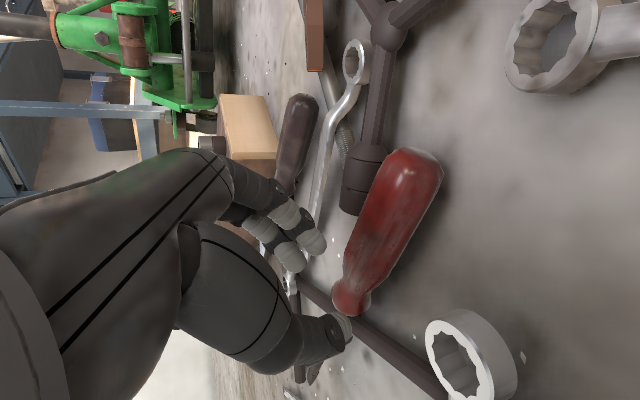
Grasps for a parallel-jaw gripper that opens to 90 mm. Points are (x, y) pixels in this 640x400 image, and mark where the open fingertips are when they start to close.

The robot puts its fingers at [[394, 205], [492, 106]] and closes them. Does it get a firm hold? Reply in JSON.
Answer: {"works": false, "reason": "finger_hits_object"}

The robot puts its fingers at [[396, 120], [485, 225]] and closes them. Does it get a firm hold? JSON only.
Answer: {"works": true}

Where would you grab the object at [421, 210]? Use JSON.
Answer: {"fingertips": [[403, 144], [467, 191]]}

